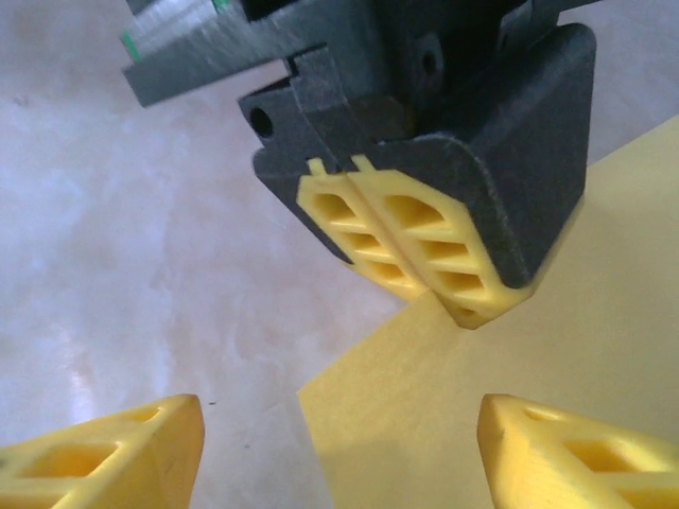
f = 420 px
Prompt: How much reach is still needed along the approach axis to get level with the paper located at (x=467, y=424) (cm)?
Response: 2.2 centimeters

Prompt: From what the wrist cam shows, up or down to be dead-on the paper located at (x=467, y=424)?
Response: down

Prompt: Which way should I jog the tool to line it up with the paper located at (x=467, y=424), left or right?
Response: right

